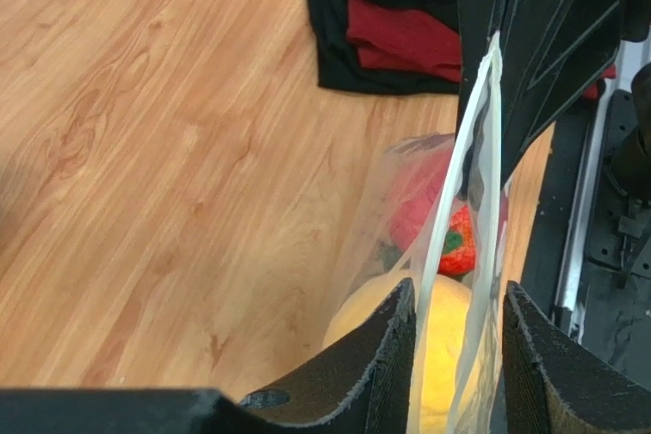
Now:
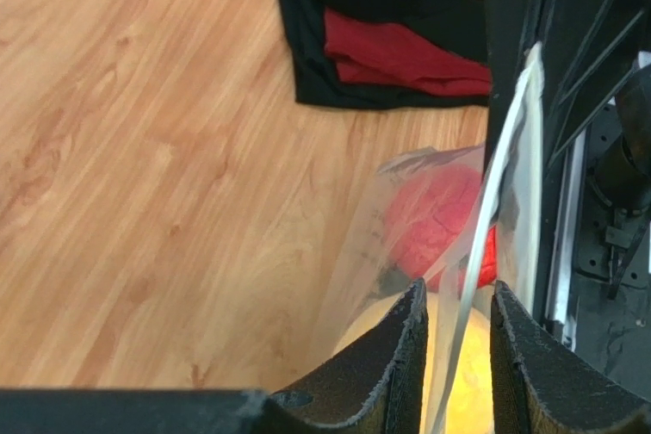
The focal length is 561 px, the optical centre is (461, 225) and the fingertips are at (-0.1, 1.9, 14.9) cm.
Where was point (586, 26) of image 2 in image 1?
[549, 14]
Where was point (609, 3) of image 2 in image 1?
out of view
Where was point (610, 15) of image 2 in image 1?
[576, 4]
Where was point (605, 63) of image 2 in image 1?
[579, 51]
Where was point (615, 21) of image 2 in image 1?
[587, 10]
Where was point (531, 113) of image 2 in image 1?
[493, 97]
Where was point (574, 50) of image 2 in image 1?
[537, 38]
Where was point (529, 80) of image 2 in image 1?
[490, 65]
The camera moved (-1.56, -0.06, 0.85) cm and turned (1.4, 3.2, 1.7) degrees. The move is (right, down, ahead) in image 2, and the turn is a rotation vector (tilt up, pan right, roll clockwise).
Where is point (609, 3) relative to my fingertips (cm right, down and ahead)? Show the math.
In image 1: out of view, so can't triangulate
Depth by eye ~ 14.4 cm
Right of the camera = (x - centre x) * depth / focal length = (609 - 461) * 14.4 / 561 = 3.8 cm
Down from the camera = (y - centre y) * depth / focal length = (3 - 225) * 14.4 / 561 = -5.7 cm
From the fingertips = (right, down, depth) - fingertips = (3.8, -5.7, 14.4) - (-0.1, 1.9, 14.9) = (3.9, -7.6, -0.5) cm
Would the fingertips close on that exact spot? no
